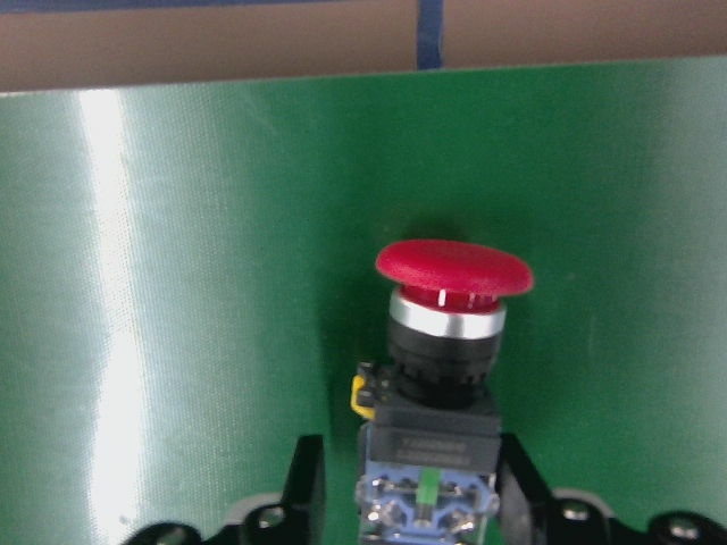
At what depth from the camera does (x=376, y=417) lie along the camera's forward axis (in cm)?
13.3

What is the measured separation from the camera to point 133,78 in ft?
0.676

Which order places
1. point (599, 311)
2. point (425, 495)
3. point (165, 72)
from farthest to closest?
point (165, 72)
point (599, 311)
point (425, 495)

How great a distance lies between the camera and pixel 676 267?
0.153 m

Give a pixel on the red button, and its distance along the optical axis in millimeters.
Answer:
(456, 274), 128 millimeters

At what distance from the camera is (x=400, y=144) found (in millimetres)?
145

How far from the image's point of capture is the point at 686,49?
20.7 cm

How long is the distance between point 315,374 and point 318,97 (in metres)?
0.079

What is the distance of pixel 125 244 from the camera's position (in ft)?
0.493

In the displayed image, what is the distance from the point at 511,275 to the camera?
0.131m

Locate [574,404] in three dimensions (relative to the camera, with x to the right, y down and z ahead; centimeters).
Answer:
(6.3, 4.0, 16.1)

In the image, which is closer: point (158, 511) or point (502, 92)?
point (502, 92)

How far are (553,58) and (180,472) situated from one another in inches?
7.93

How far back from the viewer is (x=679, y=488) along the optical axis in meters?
0.166

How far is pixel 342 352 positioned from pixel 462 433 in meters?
0.043

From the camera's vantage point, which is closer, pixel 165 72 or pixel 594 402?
pixel 594 402

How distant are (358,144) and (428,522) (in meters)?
0.101

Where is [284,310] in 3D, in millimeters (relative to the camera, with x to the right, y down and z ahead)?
(-24, 11, 154)
